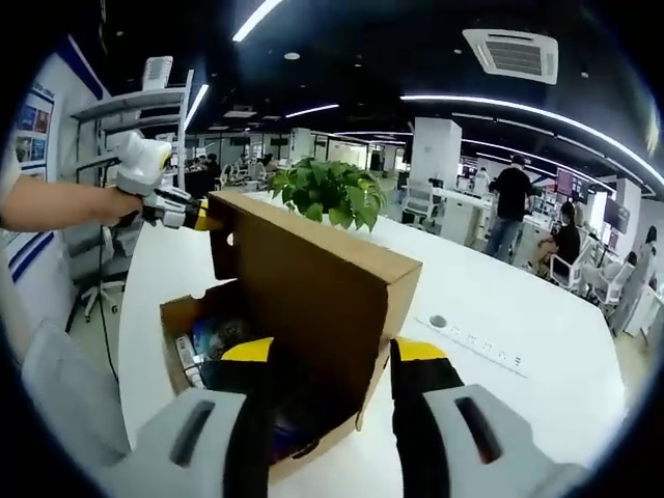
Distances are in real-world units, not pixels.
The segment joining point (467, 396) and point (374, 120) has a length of 634 cm.
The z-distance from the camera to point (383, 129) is 532 cm.
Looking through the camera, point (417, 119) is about 469 cm away.
